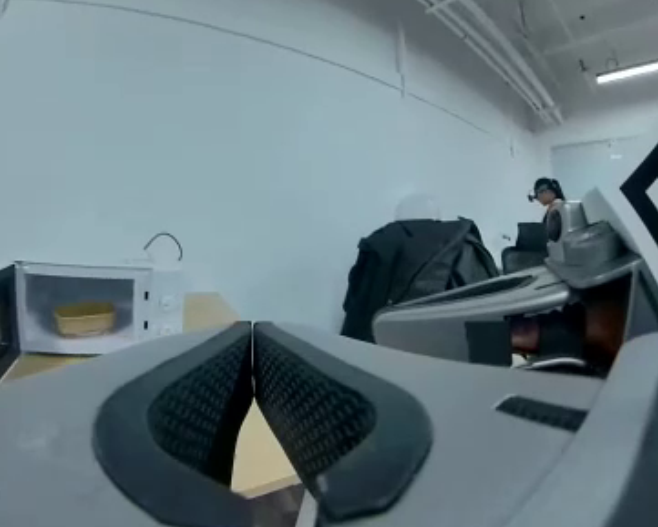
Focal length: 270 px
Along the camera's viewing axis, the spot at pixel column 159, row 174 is 95.4 centimeters out.
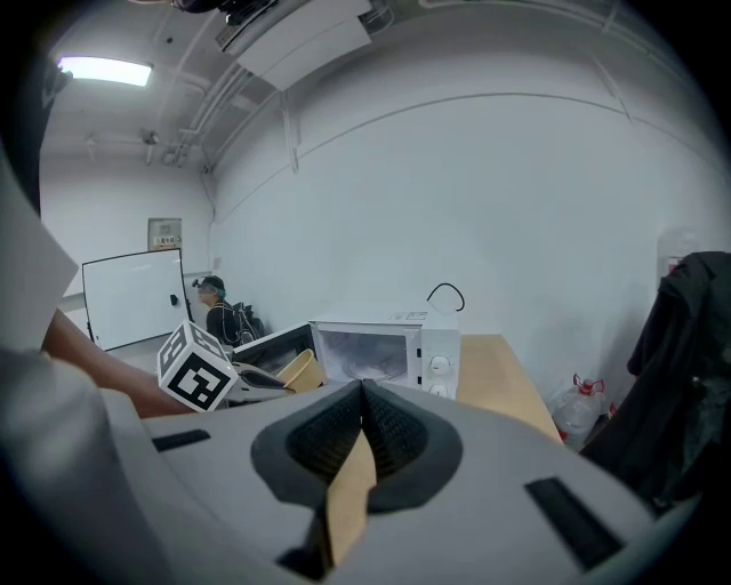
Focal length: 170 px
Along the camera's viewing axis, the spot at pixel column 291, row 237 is 118.6 centimeters out.
